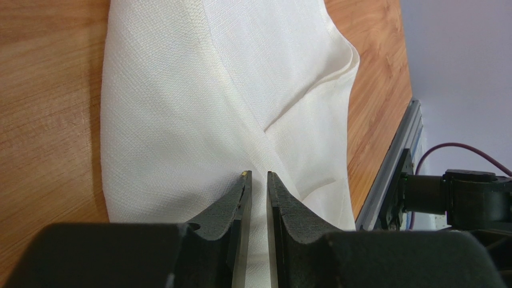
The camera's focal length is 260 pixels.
> Distance, please: fingertips to the cloth located at (x=259, y=173).
[A] 2 cm
[B] 6 cm
[C] 4 cm
[A]
